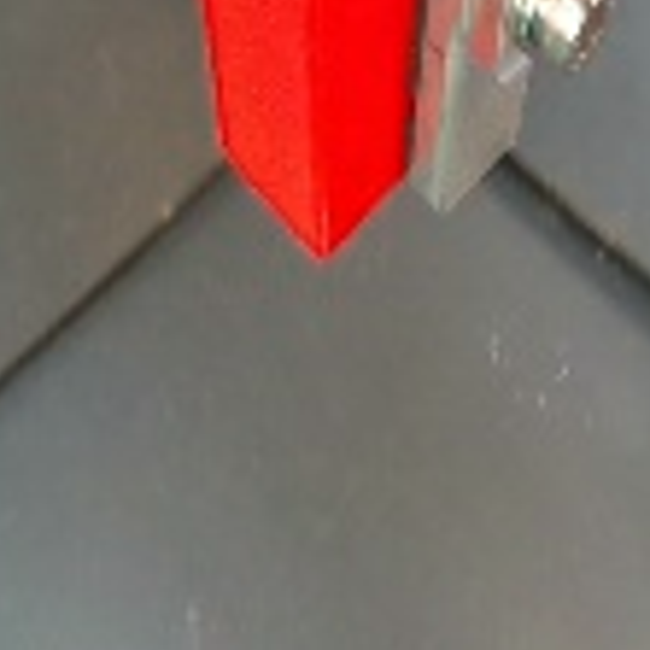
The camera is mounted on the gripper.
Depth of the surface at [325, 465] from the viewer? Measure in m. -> ~0.301 m
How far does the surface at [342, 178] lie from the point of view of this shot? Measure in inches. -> ~5.3 in
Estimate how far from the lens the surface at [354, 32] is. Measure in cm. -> ~11.9 cm
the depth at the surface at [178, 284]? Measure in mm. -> ~328 mm
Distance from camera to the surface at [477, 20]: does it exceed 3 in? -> yes
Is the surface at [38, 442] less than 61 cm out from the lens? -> yes
